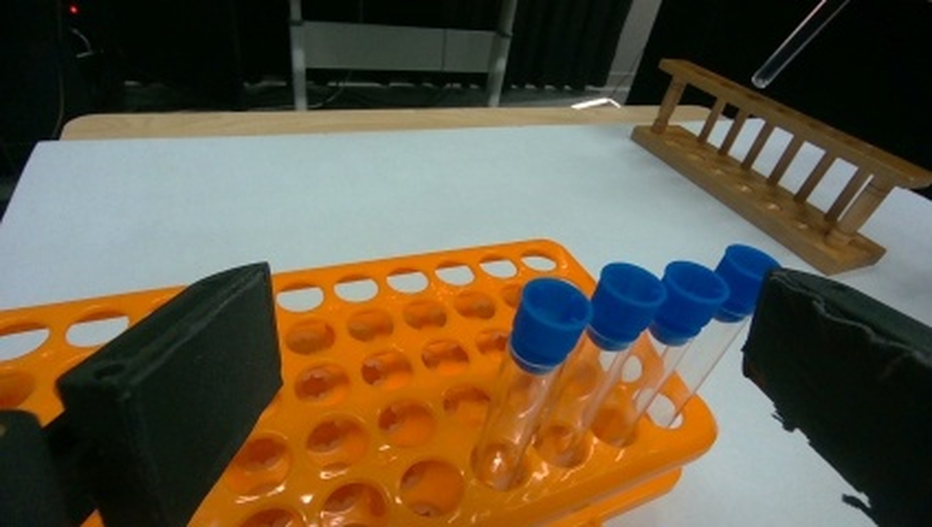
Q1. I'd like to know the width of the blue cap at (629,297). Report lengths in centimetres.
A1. 1.5 centimetres

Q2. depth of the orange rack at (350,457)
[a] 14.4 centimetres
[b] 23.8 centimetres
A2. a

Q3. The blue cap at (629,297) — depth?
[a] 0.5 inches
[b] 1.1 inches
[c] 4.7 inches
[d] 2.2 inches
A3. c

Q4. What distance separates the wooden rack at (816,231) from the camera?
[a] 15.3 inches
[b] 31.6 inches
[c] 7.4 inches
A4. a

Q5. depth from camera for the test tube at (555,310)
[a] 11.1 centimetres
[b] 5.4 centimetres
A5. a

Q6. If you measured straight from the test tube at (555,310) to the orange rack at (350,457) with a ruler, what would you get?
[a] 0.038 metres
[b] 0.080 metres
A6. b

